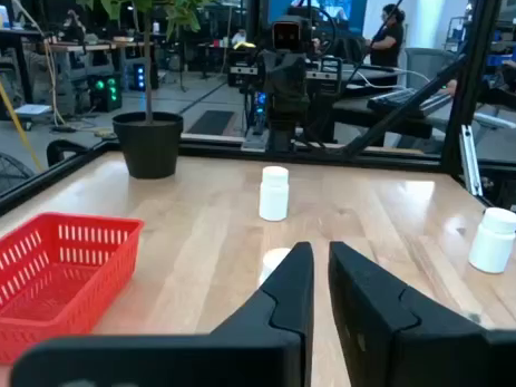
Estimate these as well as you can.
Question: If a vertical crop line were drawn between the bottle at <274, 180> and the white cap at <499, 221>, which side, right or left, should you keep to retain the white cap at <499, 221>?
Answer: right

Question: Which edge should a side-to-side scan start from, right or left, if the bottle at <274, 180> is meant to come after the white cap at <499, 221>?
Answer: right

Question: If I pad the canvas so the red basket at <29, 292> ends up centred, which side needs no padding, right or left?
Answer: right

